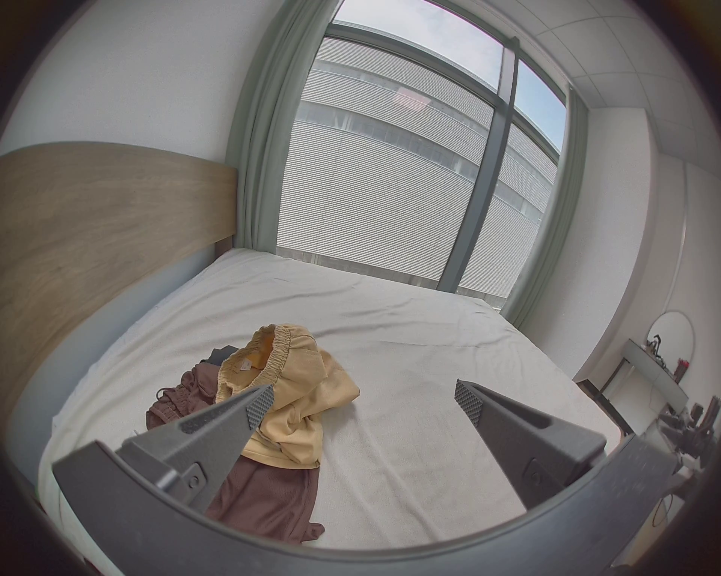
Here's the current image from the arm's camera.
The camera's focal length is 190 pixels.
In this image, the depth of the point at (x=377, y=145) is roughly 109.9 cm.
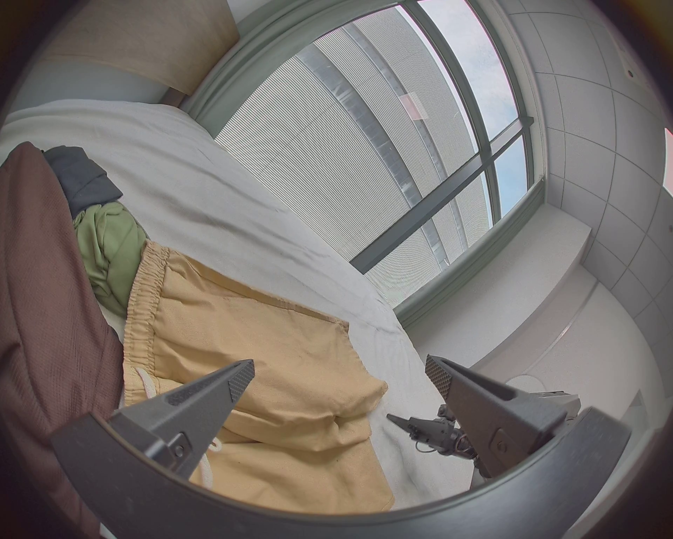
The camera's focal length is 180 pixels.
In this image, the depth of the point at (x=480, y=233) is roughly 169.0 cm.
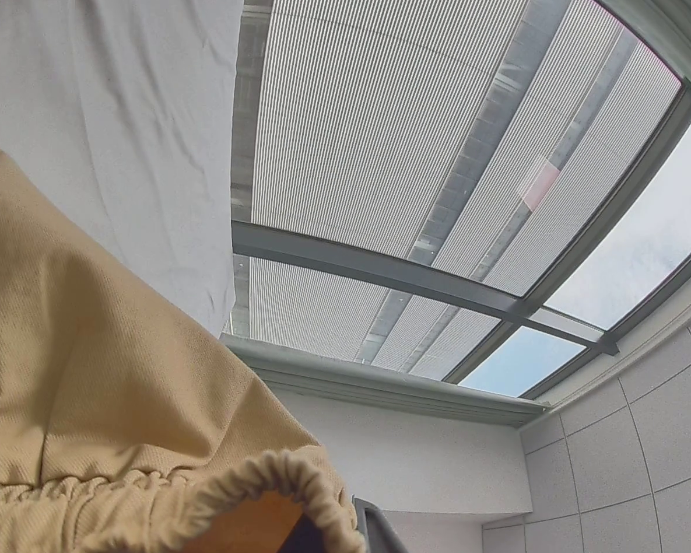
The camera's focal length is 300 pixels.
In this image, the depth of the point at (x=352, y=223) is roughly 145.4 cm.
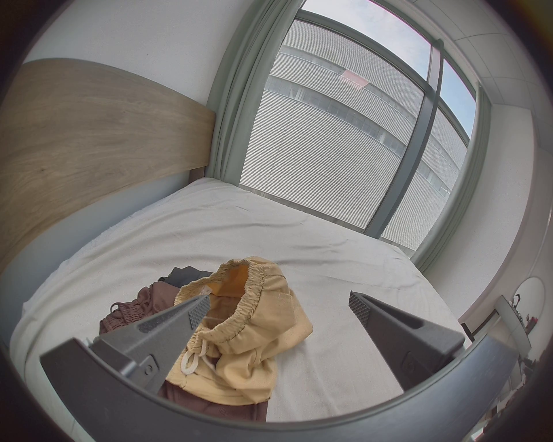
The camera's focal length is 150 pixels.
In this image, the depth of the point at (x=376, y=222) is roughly 131.6 cm.
